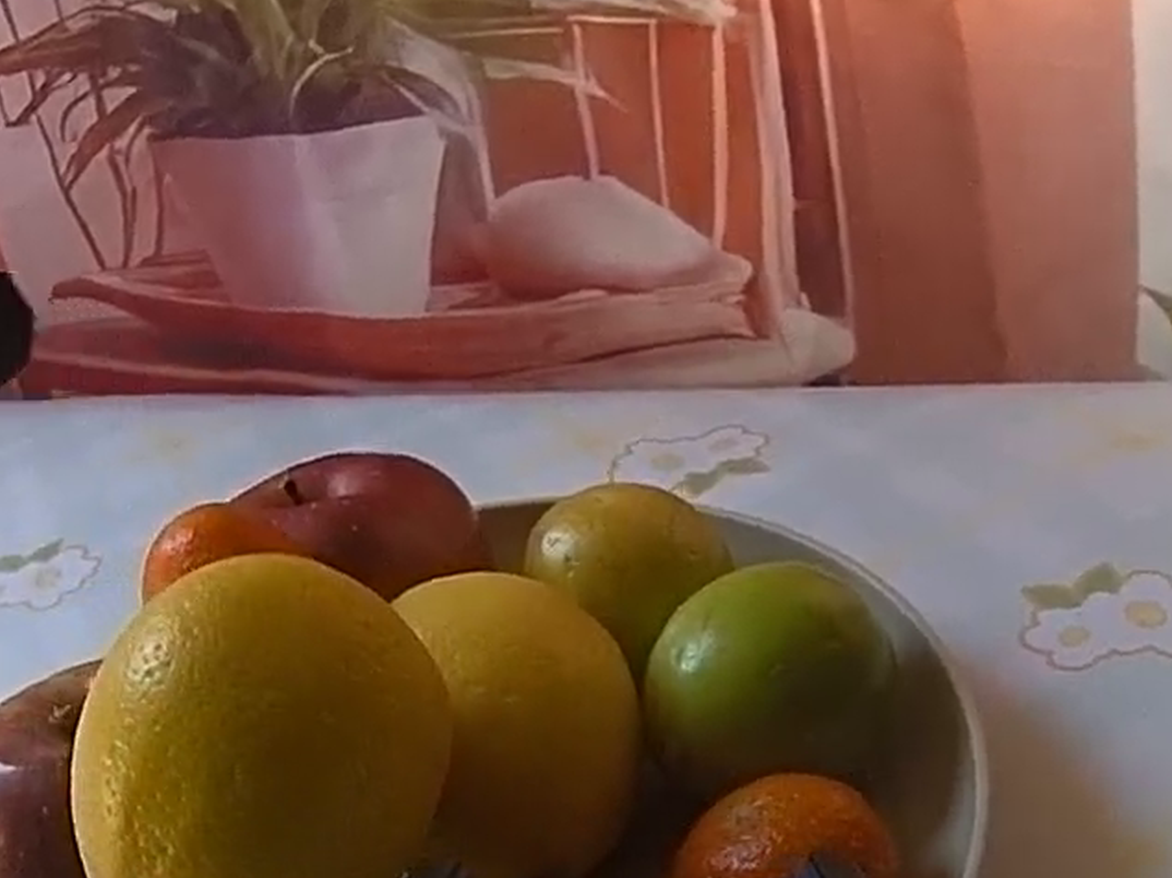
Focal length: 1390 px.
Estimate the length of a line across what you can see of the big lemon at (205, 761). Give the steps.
Real span ≈ 5.6 cm
Opposite edges: (73, 781), (451, 725)
Span in the image = √((451 - 73)² + (781 - 725)²) = 382 px
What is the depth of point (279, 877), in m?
0.182
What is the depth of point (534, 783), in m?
0.227
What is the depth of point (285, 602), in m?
0.188
